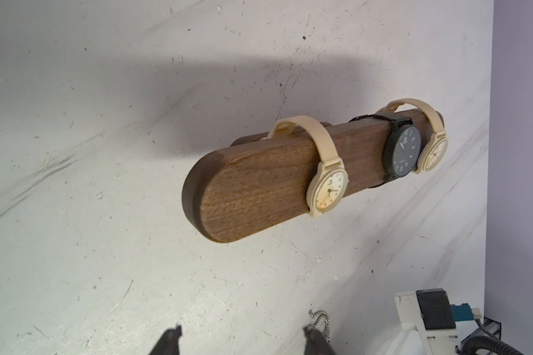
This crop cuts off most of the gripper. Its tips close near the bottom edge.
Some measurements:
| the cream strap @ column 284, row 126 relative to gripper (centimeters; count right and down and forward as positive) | [2.7, -2.1, 14.2] |
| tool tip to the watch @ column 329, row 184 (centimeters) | 12.2 |
